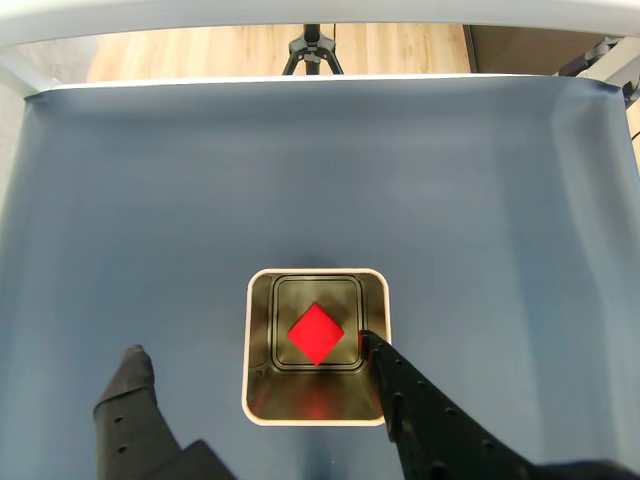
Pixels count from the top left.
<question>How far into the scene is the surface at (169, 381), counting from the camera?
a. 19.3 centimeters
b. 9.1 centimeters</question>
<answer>a</answer>
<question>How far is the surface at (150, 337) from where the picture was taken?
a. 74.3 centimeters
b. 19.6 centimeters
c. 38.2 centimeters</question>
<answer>b</answer>
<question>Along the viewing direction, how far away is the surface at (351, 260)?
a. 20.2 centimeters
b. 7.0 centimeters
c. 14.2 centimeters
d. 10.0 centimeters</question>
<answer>a</answer>
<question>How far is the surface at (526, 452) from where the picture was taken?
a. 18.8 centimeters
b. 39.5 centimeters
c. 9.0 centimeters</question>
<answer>a</answer>
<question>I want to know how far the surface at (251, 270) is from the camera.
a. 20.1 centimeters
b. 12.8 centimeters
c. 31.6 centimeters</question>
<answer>a</answer>
